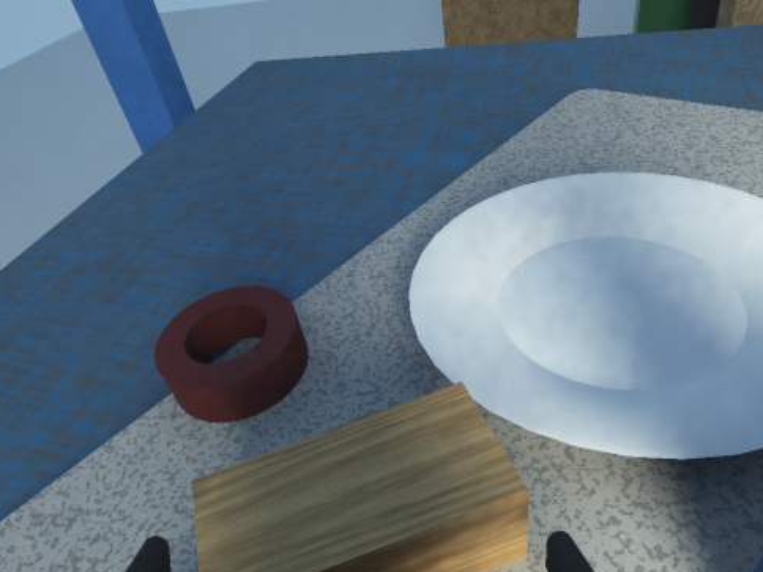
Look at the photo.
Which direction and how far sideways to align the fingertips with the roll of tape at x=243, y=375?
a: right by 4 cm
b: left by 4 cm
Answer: b
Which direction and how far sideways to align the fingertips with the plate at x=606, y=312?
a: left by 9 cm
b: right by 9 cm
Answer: b
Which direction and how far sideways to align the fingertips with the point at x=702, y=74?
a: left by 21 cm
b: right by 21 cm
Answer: b
